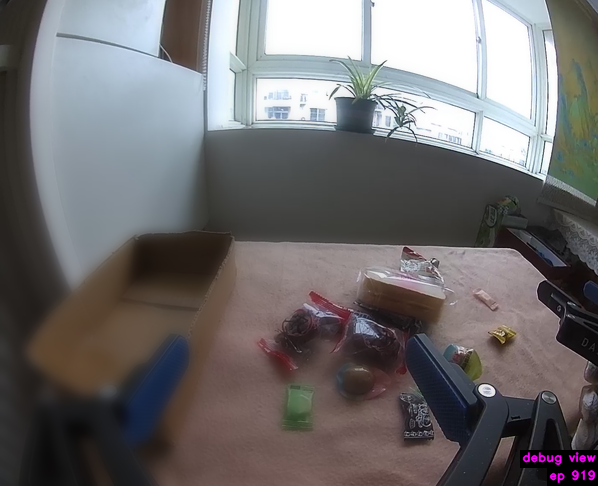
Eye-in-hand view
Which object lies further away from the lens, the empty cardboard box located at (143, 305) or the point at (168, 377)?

The empty cardboard box located at (143, 305)

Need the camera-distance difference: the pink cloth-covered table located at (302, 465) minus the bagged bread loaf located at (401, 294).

Around -0.130 m

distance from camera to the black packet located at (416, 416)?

Around 0.167 m

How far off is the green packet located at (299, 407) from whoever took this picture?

Around 0.183 m

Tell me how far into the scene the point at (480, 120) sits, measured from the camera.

Around 1.396 m

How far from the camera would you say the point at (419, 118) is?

Around 1.458 m

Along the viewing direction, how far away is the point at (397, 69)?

Around 1.306 m

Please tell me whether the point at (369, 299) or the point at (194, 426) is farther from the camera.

The point at (369, 299)

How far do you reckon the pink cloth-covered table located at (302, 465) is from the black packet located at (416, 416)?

Around 0.103 m

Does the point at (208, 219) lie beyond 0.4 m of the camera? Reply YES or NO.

YES

